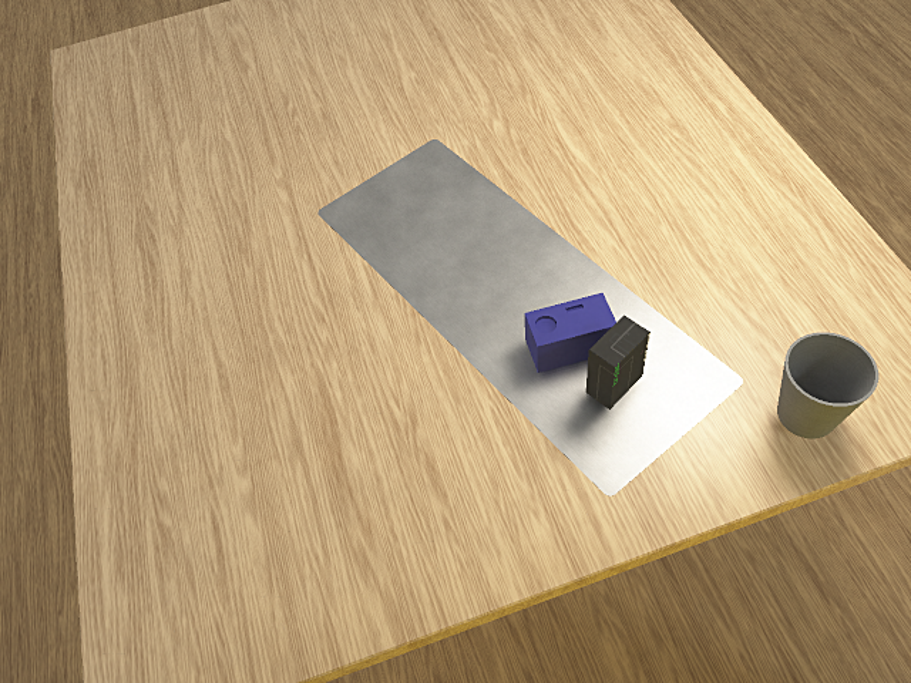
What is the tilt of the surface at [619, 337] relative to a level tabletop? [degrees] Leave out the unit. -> 0
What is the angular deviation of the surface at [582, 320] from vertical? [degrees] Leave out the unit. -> 90
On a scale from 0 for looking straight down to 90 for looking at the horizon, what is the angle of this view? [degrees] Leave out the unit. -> 35
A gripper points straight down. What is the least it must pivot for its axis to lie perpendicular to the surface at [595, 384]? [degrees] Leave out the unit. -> 90
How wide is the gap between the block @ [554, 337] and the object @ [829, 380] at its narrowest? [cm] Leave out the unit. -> 18
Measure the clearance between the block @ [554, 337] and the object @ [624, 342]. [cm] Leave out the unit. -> 1
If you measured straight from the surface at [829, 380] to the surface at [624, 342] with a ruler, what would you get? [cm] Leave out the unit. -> 23
